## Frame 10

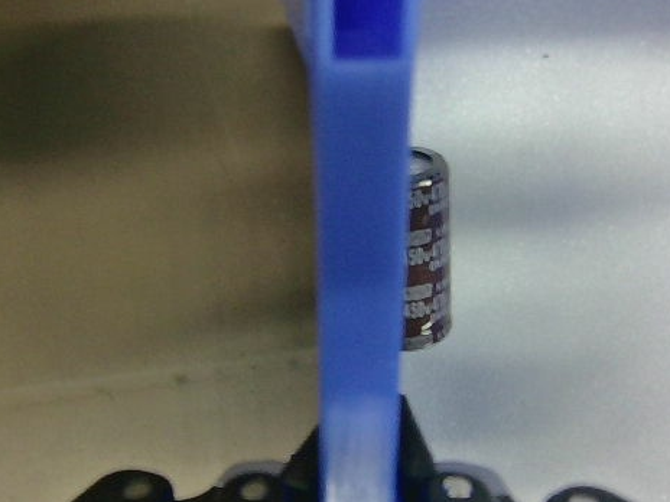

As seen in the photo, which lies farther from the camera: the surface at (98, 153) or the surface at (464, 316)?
surface at (464, 316)
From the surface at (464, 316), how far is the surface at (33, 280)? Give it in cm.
20.1
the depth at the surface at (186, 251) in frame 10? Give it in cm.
30.4
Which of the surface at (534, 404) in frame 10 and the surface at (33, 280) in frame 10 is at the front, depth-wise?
surface at (33, 280) in frame 10
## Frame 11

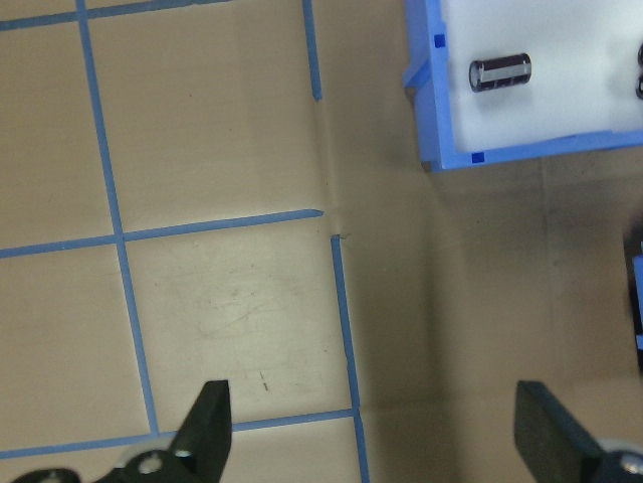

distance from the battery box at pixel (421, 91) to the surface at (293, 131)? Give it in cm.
14.1
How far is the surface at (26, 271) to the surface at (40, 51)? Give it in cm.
24.2
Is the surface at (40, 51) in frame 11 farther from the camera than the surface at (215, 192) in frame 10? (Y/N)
Y
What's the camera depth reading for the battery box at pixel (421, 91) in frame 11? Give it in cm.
47.4
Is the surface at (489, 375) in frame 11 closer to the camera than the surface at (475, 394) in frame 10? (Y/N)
N
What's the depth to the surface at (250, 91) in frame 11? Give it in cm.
50.6
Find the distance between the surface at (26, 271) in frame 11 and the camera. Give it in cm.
52.7
